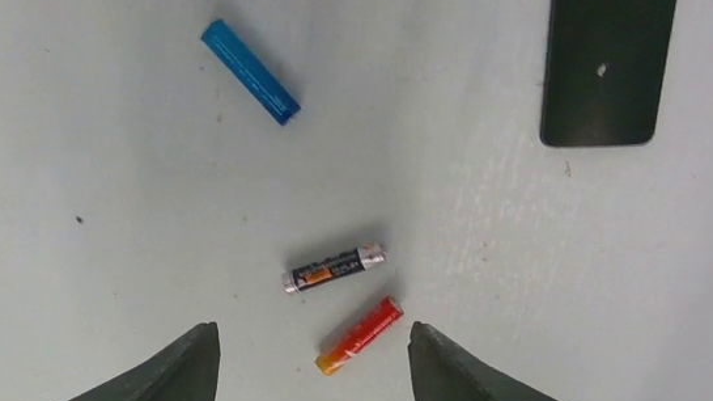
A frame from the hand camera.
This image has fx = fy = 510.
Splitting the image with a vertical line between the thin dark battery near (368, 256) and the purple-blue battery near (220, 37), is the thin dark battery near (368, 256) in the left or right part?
Right
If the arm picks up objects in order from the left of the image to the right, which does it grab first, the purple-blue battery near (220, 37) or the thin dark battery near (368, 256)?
The purple-blue battery
